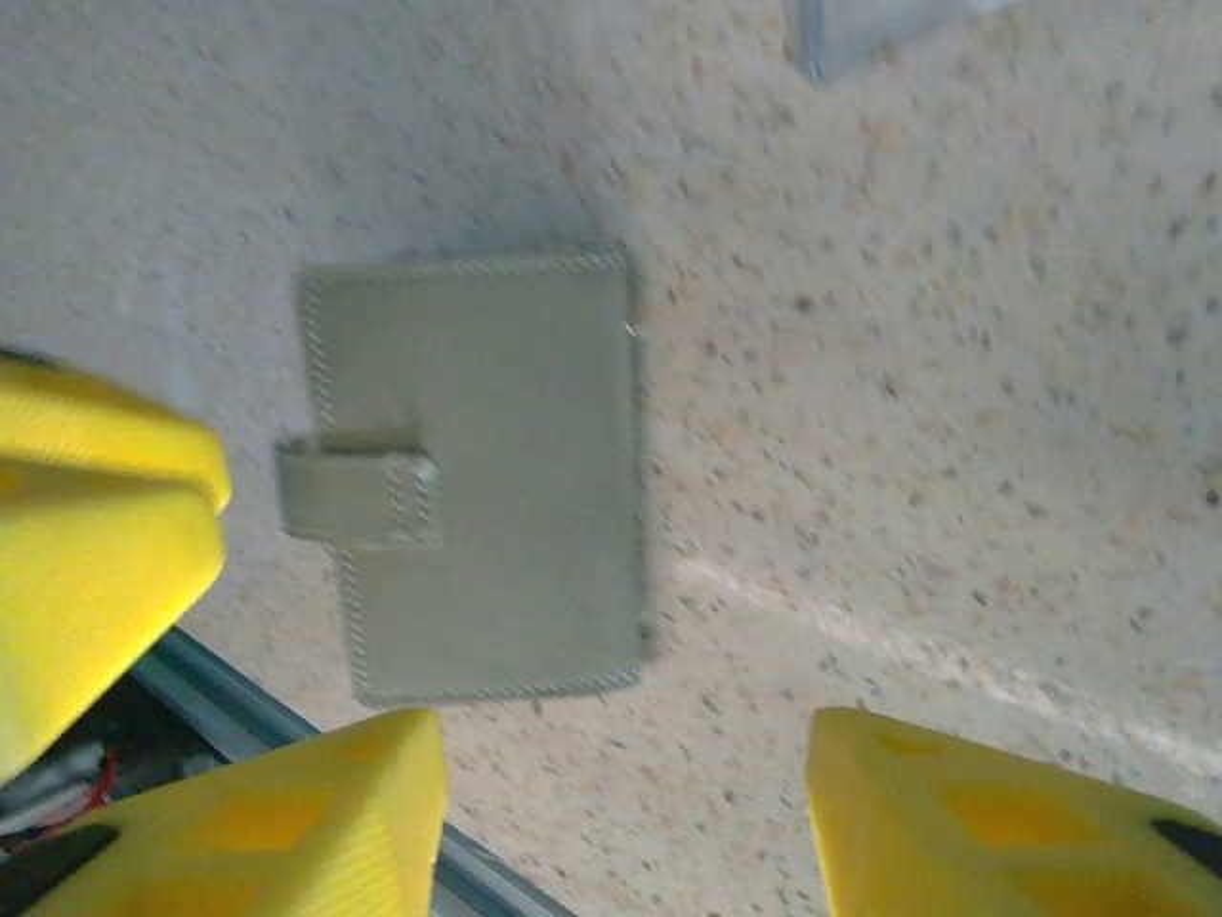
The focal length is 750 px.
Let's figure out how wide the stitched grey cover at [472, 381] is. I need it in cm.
8.2

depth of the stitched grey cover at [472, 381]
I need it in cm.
16.5

